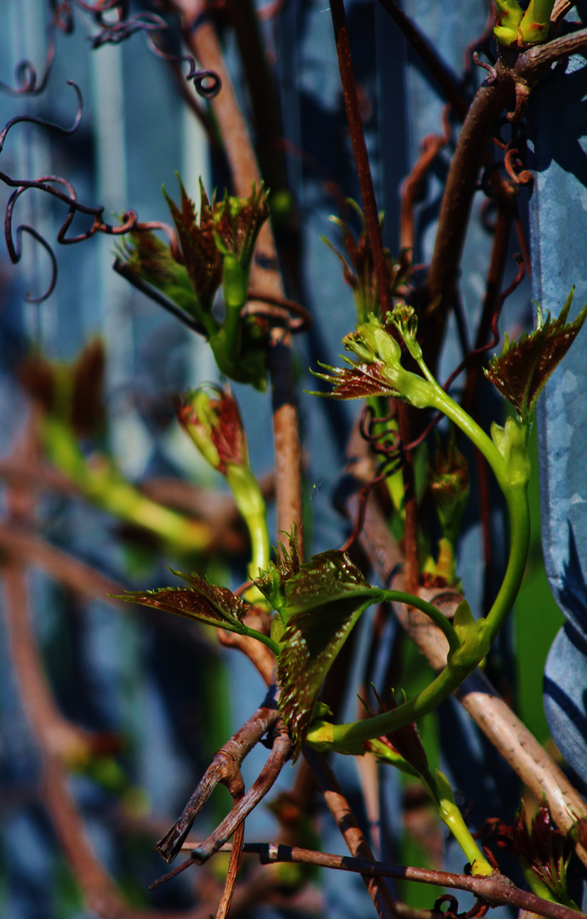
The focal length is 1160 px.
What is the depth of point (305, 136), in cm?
32.7
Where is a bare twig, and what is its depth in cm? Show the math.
Position in the image: (220, 773)
Opposite edges: (162, 856), (274, 692)
Size in pixels = √((274 - 162)² + (856 - 692)²) = 199 px
True size ≈ 3.1 cm
Depth = focal length × true size / size in pixels = 1160 × 3.1 / 199 = 18.1 cm
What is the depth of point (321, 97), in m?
0.32
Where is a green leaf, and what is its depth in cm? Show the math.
Position in the image: (316, 630)
Opposite edges: (296, 756), (340, 551)
Size in pixels = √((340 - 296)² + (756 - 551)²) = 210 px
True size ≈ 3.2 cm
Depth = focal length × true size / size in pixels = 1160 × 3.2 / 210 = 17.7 cm
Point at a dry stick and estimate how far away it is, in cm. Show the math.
Position in the image: (464, 186)
Opposite edges: (439, 330), (498, 61)
Size in pixels = √((498 - 439)² + (330 - 61)²) = 275 px
True size ≈ 5.2 cm
Depth = focal length × true size / size in pixels = 1160 × 5.2 / 275 = 21.9 cm
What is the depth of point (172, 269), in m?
0.24
